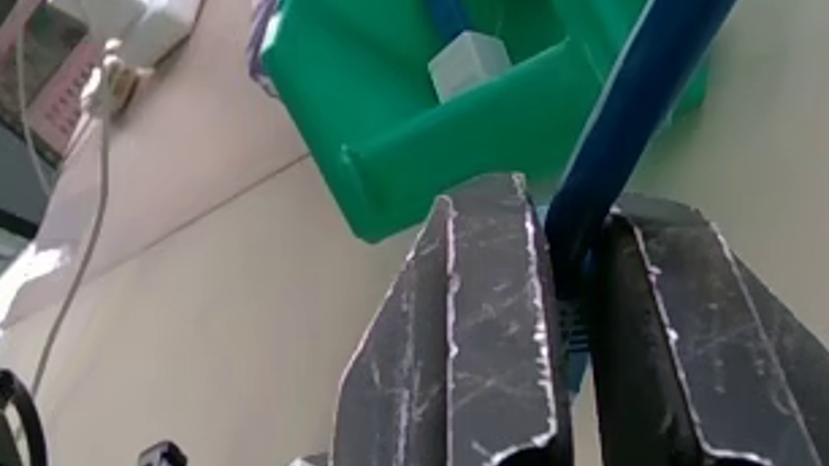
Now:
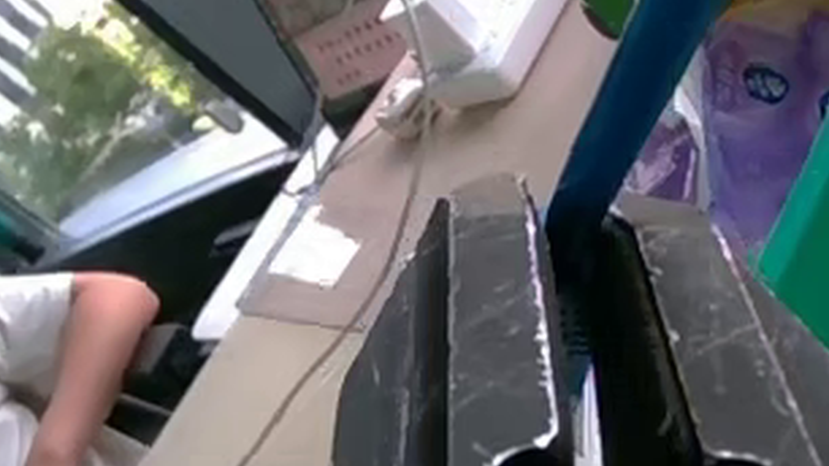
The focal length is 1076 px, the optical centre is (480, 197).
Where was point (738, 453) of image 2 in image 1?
on the gripper
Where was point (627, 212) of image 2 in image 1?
on the gripper
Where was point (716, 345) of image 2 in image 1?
on the gripper
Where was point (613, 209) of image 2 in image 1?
on the gripper
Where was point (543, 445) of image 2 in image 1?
on the gripper
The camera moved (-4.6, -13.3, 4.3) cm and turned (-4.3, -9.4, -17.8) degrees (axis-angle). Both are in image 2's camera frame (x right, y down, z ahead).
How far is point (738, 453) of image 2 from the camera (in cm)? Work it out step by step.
Match in image 1: it moves with the camera, so can't triangulate
Depth ~ 6.4 cm
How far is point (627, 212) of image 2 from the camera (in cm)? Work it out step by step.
Match in image 1: it moves with the camera, so can't triangulate
Depth ~ 9.1 cm
